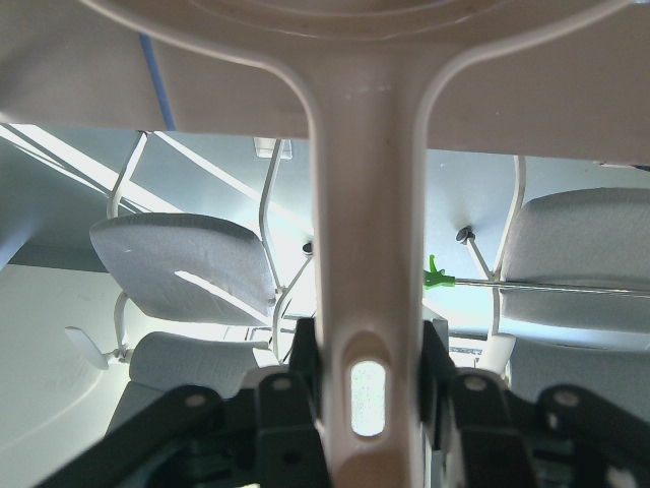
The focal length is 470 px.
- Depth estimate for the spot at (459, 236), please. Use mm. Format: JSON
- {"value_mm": 1600}
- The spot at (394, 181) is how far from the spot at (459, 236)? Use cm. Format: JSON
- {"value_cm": 153.2}
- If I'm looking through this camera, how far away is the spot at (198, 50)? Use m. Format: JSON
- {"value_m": 0.134}
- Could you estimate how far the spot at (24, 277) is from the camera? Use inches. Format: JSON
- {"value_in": 70.0}
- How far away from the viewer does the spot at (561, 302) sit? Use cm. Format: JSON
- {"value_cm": 117.3}
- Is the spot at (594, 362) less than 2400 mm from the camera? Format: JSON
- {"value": true}
